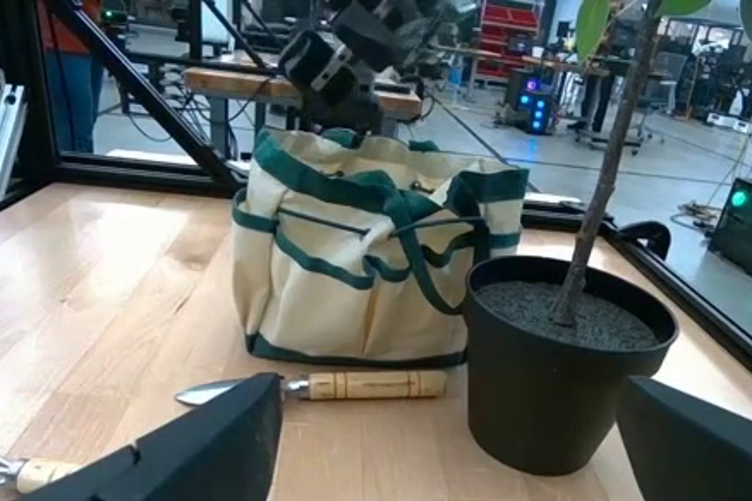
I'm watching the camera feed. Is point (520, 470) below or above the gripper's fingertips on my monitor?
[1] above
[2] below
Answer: [2] below
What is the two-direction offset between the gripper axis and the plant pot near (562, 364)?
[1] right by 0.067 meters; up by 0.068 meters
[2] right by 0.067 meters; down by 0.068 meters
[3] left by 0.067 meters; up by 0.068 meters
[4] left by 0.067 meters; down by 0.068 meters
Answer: [2] right by 0.067 meters; down by 0.068 meters
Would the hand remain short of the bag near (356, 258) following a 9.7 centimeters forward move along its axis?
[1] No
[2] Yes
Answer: [2] Yes
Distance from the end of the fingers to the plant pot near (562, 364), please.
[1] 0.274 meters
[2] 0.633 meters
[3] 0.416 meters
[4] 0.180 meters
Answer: [4] 0.180 meters
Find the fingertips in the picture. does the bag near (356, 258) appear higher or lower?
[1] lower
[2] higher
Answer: [2] higher
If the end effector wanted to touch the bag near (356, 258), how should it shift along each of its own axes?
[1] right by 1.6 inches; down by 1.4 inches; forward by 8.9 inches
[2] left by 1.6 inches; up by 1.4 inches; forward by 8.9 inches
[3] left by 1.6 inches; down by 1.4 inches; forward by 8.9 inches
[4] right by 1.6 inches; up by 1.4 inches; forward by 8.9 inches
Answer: [3] left by 1.6 inches; down by 1.4 inches; forward by 8.9 inches
